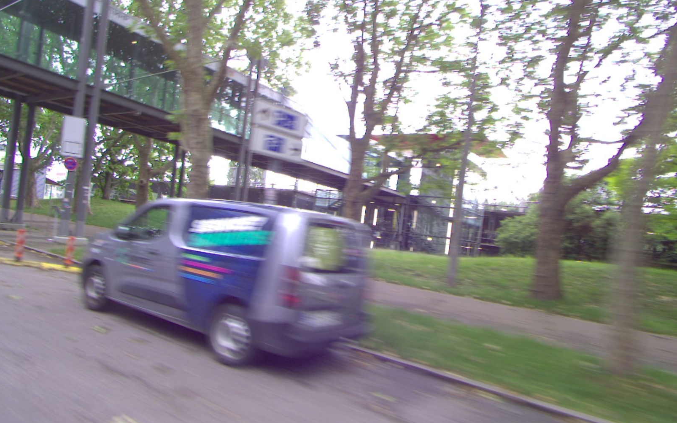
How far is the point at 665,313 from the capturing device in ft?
37.6

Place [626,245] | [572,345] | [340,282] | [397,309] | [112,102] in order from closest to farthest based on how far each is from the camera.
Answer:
[340,282], [626,245], [572,345], [397,309], [112,102]

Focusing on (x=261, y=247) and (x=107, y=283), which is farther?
(x=107, y=283)

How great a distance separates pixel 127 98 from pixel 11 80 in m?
3.56

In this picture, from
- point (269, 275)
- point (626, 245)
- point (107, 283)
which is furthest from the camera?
point (107, 283)

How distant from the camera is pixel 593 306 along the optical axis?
11.5m

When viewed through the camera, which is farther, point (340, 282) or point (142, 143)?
point (142, 143)

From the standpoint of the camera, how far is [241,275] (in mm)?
4594

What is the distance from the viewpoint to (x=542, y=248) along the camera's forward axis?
1191cm

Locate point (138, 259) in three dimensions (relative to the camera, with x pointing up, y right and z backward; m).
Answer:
(-0.62, -2.65, -5.67)

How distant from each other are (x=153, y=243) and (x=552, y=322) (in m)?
8.68

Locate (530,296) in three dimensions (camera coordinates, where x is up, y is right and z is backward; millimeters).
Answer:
(-2417, 5679, -11852)

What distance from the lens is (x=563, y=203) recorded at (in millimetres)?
11653

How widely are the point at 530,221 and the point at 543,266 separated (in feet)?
56.3

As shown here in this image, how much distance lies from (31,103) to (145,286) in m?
15.6

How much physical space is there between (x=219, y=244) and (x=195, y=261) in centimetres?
36

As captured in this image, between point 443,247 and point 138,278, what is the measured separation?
98.6 ft

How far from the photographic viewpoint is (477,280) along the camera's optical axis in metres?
14.9

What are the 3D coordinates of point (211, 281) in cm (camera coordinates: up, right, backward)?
(-78, -145, -483)

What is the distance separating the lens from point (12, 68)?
12.9 meters

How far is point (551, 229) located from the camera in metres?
11.8

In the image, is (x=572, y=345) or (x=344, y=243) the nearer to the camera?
(x=344, y=243)

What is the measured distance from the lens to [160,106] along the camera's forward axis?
17.1 m
